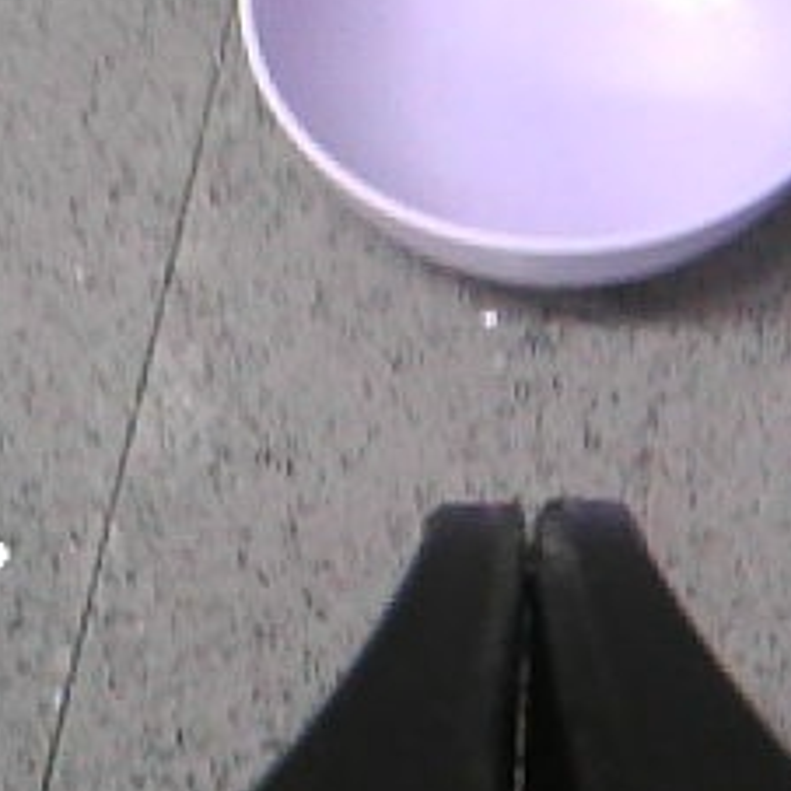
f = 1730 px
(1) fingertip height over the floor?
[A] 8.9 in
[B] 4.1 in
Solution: A
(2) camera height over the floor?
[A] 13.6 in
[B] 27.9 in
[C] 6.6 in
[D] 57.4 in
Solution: A
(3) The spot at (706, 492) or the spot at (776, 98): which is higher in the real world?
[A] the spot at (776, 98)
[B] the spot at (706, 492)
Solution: A
